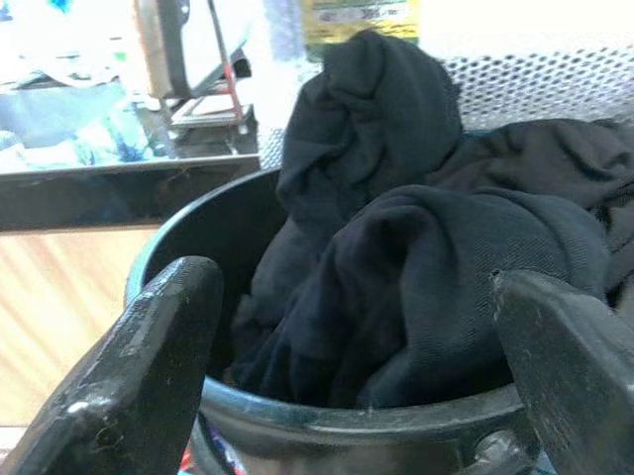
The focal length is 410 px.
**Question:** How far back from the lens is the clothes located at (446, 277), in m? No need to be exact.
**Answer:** about 0.15 m

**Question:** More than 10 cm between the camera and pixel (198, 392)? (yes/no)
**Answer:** no

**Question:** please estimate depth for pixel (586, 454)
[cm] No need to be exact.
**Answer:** about 7 cm

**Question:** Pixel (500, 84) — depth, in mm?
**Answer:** about 316 mm

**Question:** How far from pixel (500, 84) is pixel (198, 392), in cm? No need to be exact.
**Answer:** about 33 cm

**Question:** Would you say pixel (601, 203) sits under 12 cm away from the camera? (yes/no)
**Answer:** no

